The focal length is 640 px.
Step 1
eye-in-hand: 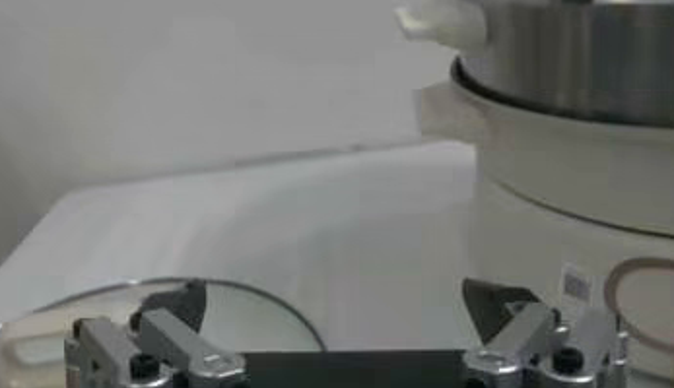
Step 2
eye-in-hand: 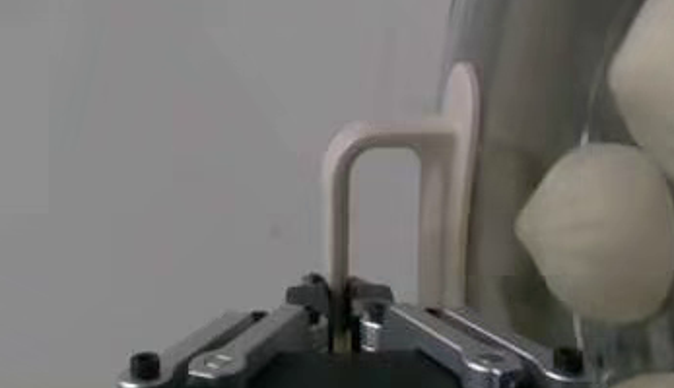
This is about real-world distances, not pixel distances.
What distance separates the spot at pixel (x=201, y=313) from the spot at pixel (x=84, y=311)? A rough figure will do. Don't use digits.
Ten centimetres.
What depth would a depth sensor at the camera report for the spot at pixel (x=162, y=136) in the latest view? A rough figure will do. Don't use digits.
Fifty centimetres.
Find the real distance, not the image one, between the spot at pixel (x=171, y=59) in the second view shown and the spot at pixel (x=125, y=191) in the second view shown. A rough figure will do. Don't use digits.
Eleven centimetres.
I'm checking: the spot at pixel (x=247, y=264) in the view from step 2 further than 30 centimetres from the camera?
Yes.
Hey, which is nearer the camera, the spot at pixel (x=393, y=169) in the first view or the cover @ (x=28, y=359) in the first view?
The cover @ (x=28, y=359) in the first view.
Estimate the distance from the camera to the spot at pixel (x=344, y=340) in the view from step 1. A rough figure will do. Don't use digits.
Forty-three centimetres.
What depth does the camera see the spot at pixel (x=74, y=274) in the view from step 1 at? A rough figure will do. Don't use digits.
Fifty-five centimetres.
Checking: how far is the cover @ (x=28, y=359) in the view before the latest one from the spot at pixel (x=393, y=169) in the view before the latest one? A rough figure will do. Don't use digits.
Forty-two centimetres.
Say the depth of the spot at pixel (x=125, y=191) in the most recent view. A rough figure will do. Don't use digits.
Fifty-one centimetres.
